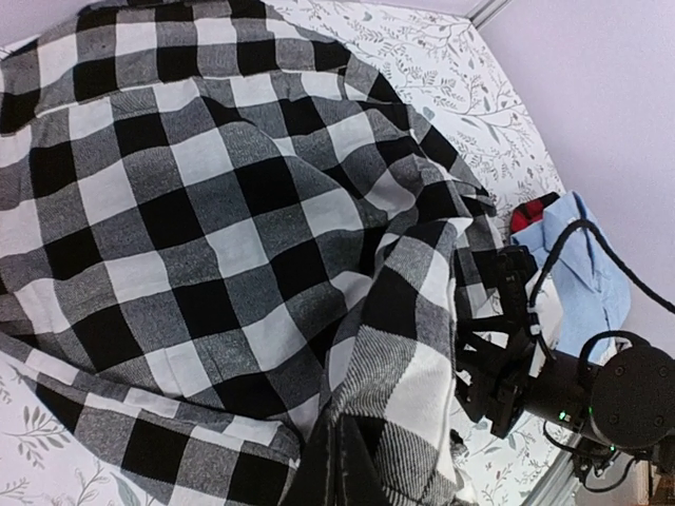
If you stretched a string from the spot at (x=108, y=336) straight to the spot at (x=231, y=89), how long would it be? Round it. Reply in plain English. Approximately 24 cm.
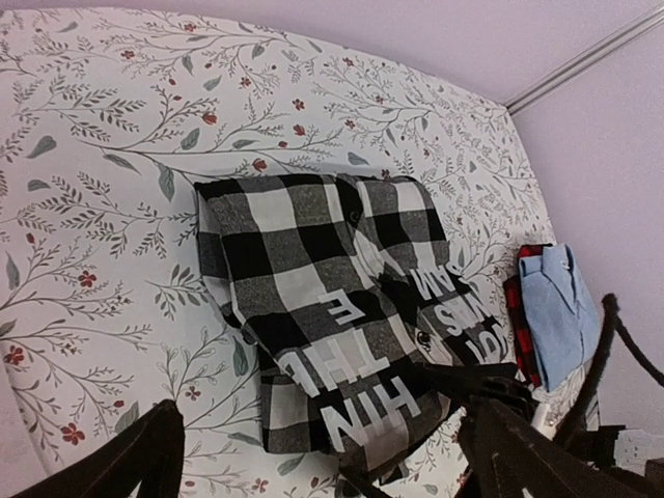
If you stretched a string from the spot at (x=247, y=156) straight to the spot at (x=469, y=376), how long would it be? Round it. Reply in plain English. Approximately 29 cm.
